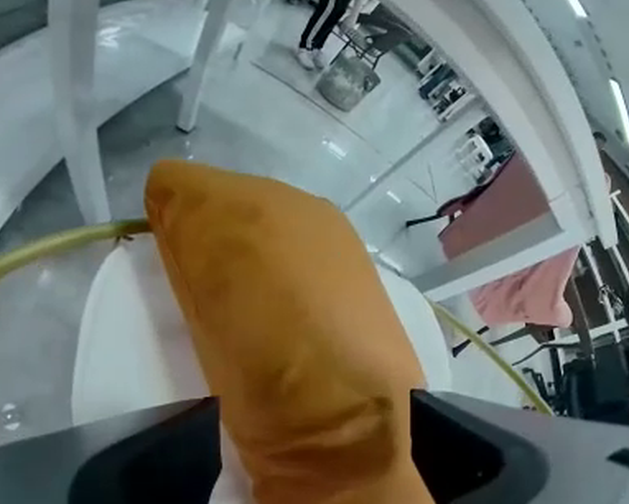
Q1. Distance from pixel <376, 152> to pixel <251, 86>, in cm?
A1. I'd say 87.9 centimeters.

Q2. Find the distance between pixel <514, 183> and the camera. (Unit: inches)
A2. Roughly 27.4 inches.

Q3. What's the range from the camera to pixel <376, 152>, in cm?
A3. 161.3 centimeters.

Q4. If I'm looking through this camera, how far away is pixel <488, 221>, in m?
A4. It's roughly 0.769 meters from the lens.

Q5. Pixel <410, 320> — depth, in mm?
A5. 298 millimeters.

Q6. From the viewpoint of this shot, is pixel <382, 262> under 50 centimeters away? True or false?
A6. false

